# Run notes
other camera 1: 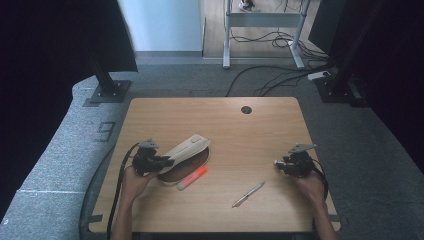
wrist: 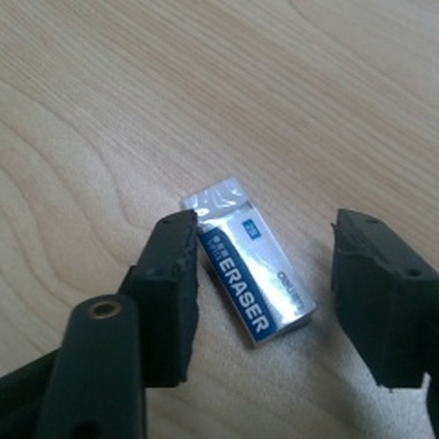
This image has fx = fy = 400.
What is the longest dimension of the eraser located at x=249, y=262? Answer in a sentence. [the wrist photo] I'd say 0.04 m.
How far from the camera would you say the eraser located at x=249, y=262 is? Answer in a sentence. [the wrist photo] I'd estimate 0.10 m.
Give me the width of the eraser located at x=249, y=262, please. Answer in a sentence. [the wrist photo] It's about 0.02 m across.
